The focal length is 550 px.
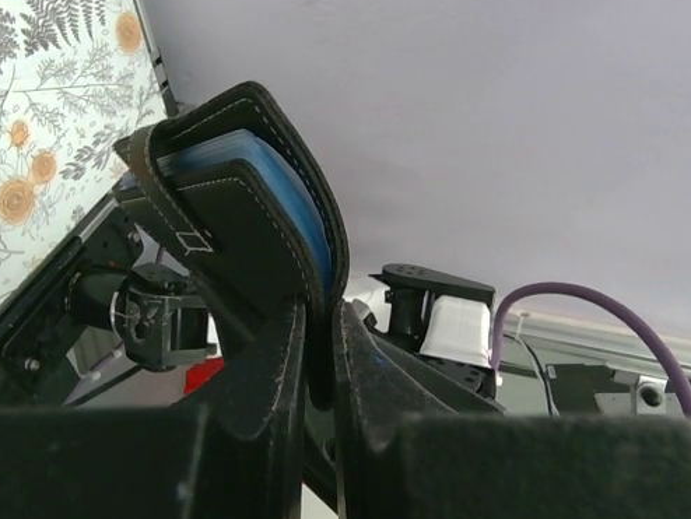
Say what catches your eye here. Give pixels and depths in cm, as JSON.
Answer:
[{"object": "card holder", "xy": [245, 200], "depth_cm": 12.7}]

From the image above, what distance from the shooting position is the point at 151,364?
483mm

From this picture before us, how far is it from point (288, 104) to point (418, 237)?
249mm

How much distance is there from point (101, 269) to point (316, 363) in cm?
45.7

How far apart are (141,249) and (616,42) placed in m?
0.53

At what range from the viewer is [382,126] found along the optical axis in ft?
2.08

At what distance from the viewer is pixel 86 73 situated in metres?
0.50

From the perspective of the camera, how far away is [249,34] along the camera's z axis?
0.59 metres

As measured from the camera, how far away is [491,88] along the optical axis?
1.831ft

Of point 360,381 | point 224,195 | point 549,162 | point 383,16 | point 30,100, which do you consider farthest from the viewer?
point 549,162

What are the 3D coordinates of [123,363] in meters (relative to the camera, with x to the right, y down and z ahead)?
(-0.261, 0.122, 0.638)

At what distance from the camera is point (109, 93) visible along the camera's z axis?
538 millimetres

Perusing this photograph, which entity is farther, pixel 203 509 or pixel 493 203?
pixel 493 203

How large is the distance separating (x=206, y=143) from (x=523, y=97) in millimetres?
491

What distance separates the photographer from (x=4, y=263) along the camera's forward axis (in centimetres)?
44.9

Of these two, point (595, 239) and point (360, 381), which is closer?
point (360, 381)

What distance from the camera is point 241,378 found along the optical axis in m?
0.09

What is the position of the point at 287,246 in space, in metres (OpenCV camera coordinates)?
(-0.014, -0.003, 0.130)
